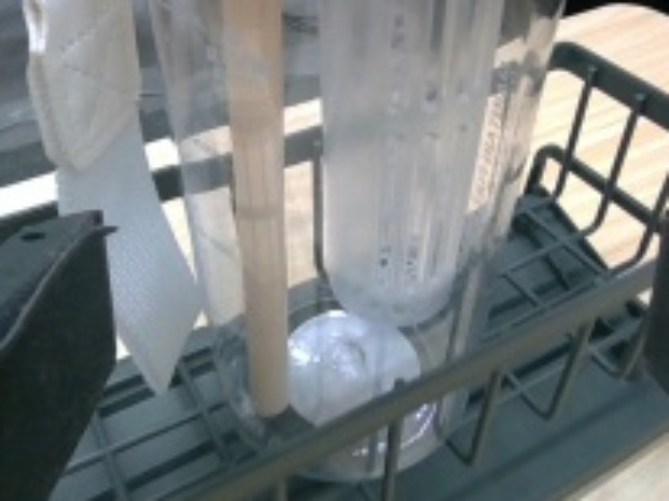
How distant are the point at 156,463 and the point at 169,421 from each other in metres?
0.01

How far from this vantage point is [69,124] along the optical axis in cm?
11.2

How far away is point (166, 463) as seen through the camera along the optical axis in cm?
21.7

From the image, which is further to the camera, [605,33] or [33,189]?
[605,33]

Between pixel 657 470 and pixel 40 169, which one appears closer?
pixel 657 470

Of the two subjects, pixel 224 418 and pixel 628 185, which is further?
pixel 628 185

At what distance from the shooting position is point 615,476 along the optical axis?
0.765 feet

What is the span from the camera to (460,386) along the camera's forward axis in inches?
5.61

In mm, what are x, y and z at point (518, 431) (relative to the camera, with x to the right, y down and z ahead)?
(57, 56, 224)

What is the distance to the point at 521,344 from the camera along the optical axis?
0.15 meters

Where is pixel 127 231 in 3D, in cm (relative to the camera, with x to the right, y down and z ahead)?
(-4.1, -0.4, 13.9)

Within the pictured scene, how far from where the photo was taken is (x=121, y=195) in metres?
0.14

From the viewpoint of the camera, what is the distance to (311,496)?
0.680 ft

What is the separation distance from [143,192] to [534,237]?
16.3cm

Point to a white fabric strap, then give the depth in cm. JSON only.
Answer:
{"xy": [101, 163], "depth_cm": 12.4}

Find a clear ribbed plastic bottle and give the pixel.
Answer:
(402, 101)

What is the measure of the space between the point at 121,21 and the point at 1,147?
1.51m

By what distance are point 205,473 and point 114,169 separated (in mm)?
120

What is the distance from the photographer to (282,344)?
0.14m
